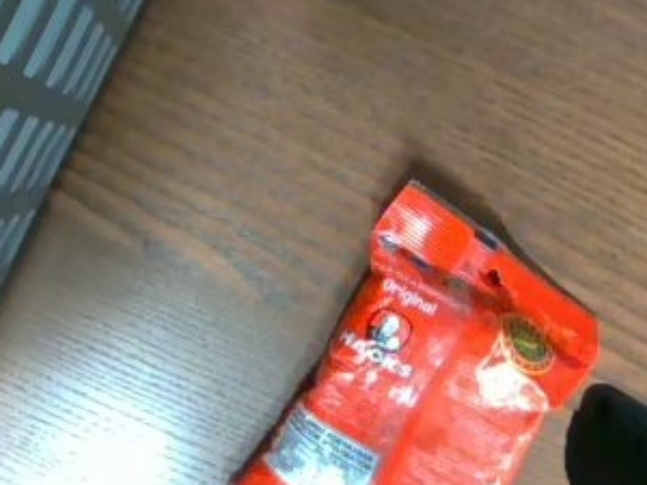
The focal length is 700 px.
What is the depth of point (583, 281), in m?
0.325
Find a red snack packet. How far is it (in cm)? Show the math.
Pixel: (462, 350)
Edges: (328, 351), (521, 457)
Size in pixels = √((521 - 328)² + (457 - 351)²) = 220 px
Actual size ≈ 9.1 cm
Depth = focal length · actual size / size in pixels = 700 · 9.1 / 220 = 29.0 cm
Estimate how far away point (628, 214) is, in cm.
32.6
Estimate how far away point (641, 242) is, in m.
0.325
